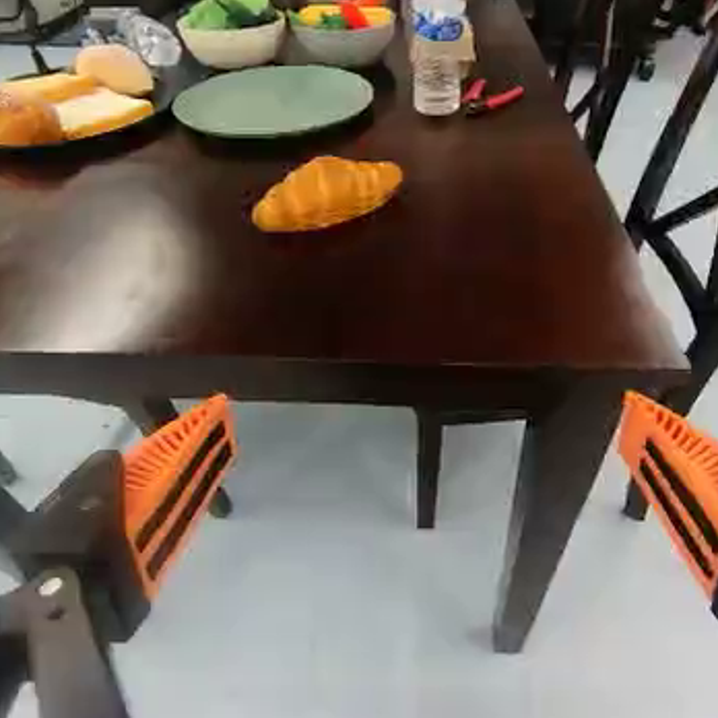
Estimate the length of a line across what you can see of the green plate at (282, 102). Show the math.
True span ≈ 24.8 cm
Edges: (174, 102), (370, 102)
Span in pixels = 370 - 174 = 196 px
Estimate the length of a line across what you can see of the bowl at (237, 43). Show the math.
True span ≈ 13.7 cm
Edges: (187, 46), (282, 42)
Span in pixels = √((282 - 187)² + (46 - 42)²) = 95 px
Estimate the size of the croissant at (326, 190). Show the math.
True span ≈ 13.6 cm
Edges: (253, 215), (396, 167)
Span in pixels = √((396 - 253)² + (215 - 167)²) = 151 px
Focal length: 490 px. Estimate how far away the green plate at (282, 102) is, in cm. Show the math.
Depth = focal length · true span / span in pixels = 490 · 24.8 / 196 = 62.0 cm
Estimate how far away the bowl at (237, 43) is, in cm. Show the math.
Depth = focal length · true span / span in pixels = 490 · 13.7 / 95 = 70.7 cm
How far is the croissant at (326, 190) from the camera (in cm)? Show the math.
Depth = focal length · true span / span in pixels = 490 · 13.6 / 151 = 44.1 cm
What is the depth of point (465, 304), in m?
0.36
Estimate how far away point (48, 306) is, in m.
0.35
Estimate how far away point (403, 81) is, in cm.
73.6
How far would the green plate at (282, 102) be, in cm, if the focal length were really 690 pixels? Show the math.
Depth = focal length · true span / span in pixels = 690 · 24.8 / 196 = 87.3 cm
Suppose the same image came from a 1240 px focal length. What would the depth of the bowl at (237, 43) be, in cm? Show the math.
Depth = focal length · true span / span in pixels = 1240 · 13.7 / 95 = 178.8 cm
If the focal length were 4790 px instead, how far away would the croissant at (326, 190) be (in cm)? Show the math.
Depth = focal length · true span / span in pixels = 4790 · 13.6 / 151 = 431.4 cm
